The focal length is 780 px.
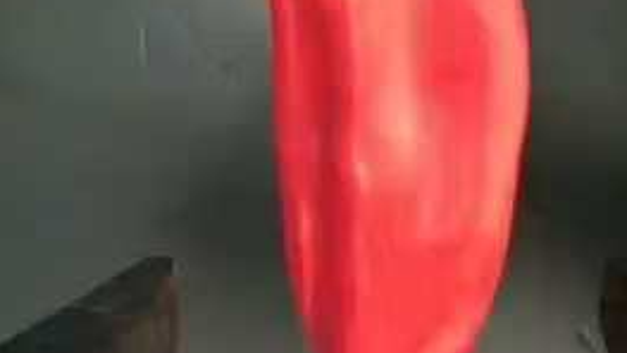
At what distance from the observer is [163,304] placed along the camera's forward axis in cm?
9.8

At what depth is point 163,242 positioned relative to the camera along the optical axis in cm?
15.0

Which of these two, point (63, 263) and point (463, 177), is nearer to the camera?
point (463, 177)

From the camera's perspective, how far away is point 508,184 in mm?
111

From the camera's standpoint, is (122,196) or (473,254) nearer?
(473,254)

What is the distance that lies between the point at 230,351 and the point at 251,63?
55 millimetres

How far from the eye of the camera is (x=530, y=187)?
0.453ft

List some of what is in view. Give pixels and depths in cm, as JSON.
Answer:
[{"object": "long glossy red pepper", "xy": [389, 101], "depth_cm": 10.9}]

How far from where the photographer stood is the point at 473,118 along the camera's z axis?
108 mm

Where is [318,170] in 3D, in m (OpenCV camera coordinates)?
(0.001, -0.001, 0.120)

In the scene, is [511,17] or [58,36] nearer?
[511,17]

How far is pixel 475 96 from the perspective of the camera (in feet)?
0.355

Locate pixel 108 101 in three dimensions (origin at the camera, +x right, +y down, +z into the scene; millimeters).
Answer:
(-39, -14, 149)

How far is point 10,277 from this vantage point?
0.512 feet

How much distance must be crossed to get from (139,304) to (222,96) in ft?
0.206

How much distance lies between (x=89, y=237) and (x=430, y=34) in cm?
8.1

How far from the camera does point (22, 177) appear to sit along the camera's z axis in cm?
15.3

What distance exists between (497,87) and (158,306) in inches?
2.13
